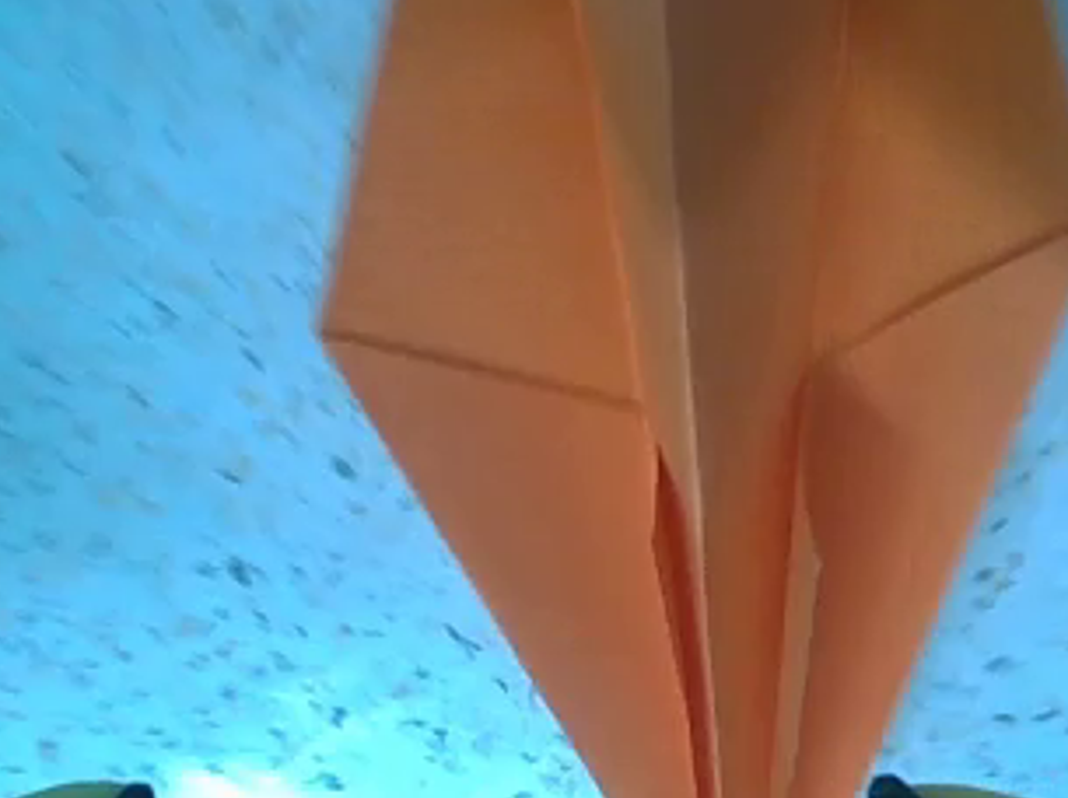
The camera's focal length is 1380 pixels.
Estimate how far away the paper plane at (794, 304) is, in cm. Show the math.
Real span ≈ 9.8 cm
Edge pixels: (344, 216), (1045, 354)
Apparent span = sqrt((1045 - 344)^2 + (354 - 216)^2) = 714 px
Depth = focal length * real span / apparent span = 1380 * 9.8 / 714 = 18.9 cm
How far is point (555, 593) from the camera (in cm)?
20.0
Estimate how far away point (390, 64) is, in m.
0.204
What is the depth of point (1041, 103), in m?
0.173
